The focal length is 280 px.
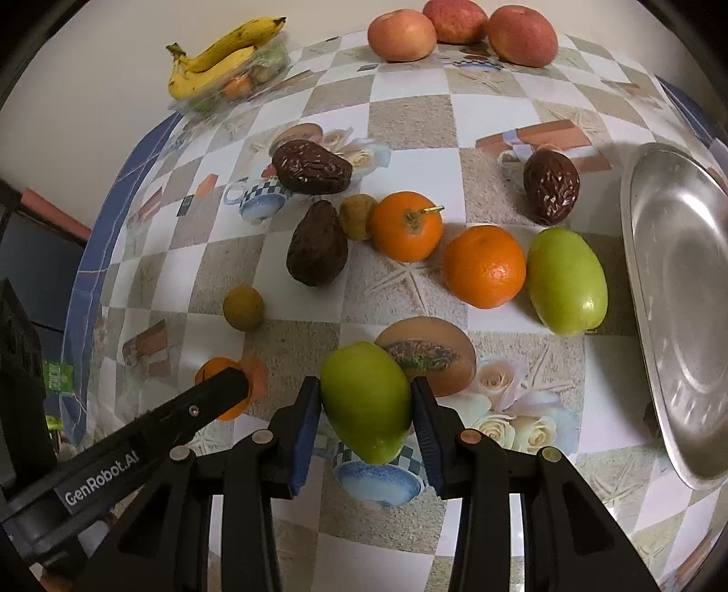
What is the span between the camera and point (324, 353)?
0.492ft

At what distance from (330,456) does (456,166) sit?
0.187m

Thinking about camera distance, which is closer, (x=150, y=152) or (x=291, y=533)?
(x=291, y=533)

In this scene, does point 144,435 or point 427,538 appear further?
point 427,538

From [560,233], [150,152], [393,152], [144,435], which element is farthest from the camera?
[150,152]

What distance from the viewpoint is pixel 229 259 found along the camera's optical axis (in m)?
0.191

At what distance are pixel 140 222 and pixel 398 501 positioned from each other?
0.405 meters

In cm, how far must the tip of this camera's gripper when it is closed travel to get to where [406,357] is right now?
2.6

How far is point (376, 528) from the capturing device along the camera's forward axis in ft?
0.381

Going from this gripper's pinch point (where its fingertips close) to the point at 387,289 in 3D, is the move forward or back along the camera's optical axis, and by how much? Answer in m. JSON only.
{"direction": "forward", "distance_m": 0.020}

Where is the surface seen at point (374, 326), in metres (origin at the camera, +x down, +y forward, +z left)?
(0.007, 0.146, -0.006)

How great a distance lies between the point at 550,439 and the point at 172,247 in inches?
12.97

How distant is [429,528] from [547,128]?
10.42 inches

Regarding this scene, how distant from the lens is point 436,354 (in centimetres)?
13.3

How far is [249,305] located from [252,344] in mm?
29

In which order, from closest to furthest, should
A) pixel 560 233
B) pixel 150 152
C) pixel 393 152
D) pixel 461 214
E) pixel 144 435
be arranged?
pixel 144 435
pixel 560 233
pixel 461 214
pixel 393 152
pixel 150 152

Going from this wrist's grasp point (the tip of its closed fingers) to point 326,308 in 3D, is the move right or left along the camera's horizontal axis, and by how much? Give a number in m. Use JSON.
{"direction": "left", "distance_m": 0.021}

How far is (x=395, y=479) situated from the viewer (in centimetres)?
12.2

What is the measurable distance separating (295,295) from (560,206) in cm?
16.0

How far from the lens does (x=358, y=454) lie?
10.5cm

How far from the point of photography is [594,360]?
10.6 cm

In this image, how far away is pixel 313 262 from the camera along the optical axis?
0.135 meters

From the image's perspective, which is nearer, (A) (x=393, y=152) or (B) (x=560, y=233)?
(B) (x=560, y=233)

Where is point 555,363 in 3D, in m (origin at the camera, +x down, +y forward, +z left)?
(0.025, 0.113, -0.096)

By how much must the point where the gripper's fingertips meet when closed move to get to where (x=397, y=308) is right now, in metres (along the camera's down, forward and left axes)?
(-0.039, 0.015, -0.017)

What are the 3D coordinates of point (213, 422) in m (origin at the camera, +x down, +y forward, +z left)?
(0.074, 0.160, 0.101)

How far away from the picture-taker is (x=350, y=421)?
0.098 m
